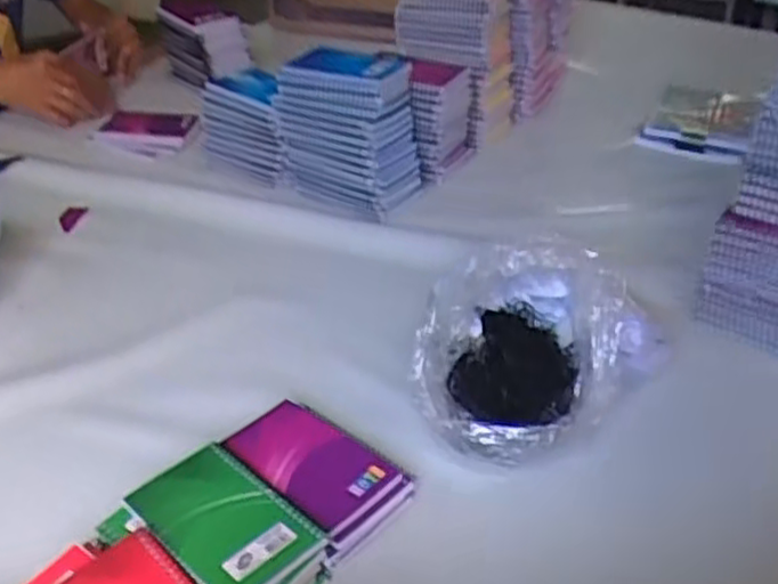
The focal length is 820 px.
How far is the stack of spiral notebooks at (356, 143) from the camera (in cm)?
98.9
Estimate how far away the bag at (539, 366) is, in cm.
65.5
